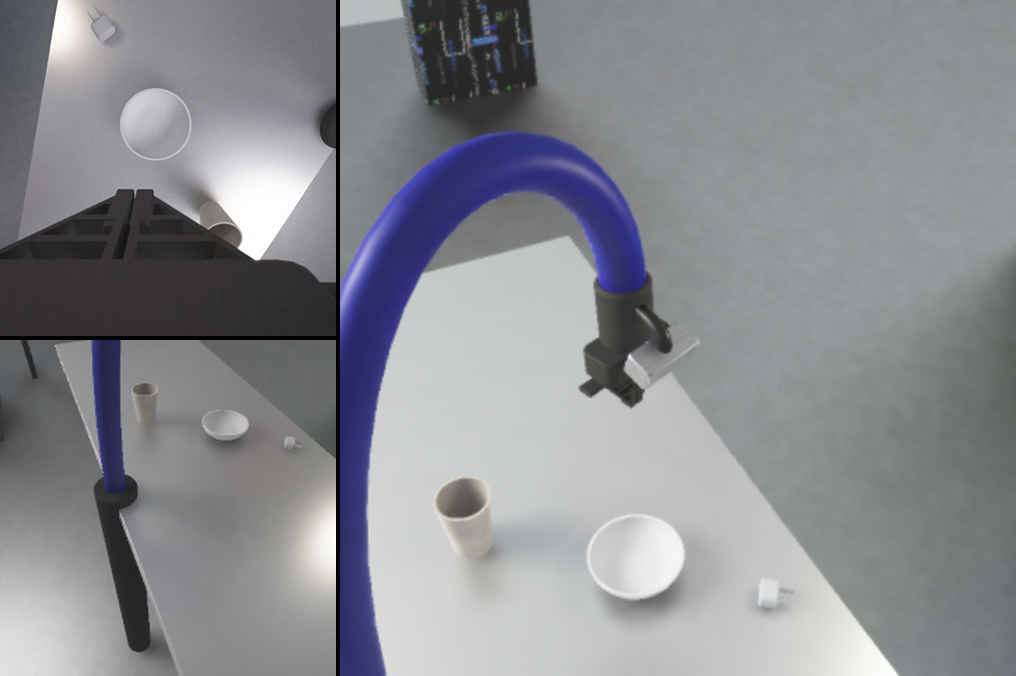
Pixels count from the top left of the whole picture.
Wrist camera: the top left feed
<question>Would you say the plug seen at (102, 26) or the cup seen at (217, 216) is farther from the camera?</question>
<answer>the cup</answer>
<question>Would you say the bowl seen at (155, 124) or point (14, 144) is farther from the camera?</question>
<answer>point (14, 144)</answer>
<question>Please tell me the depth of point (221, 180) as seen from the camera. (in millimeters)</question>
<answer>~403 millimeters</answer>
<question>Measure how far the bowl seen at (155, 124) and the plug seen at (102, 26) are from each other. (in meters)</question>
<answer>~0.160 meters</answer>
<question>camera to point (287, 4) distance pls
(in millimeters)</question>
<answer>~312 millimeters</answer>
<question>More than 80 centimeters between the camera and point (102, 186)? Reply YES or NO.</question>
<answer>NO</answer>
